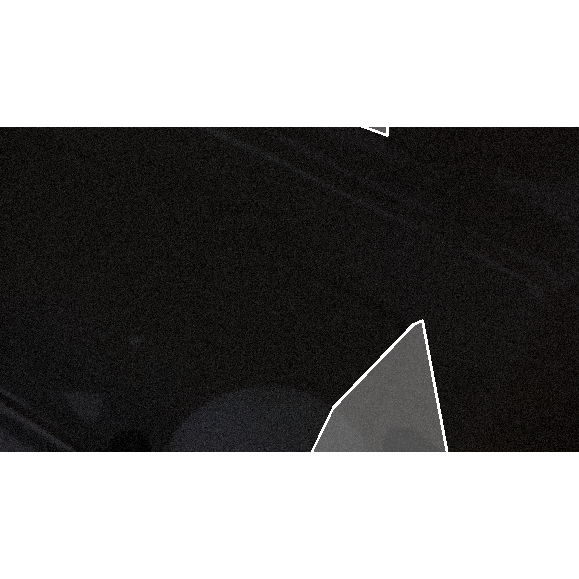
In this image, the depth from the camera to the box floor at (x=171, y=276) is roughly 243 mm.
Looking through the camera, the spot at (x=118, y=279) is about 245 mm away.
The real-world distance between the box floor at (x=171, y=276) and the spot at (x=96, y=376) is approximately 47 mm.
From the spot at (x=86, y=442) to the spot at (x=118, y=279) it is 62 mm.
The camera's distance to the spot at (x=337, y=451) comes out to 106 mm.
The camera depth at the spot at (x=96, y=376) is 240 mm.
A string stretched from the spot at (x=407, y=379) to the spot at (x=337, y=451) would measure 122 mm.
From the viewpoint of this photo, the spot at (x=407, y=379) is 224 mm away.
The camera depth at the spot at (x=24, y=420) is 241 mm.
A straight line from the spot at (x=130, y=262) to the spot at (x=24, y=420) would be 72 mm long.
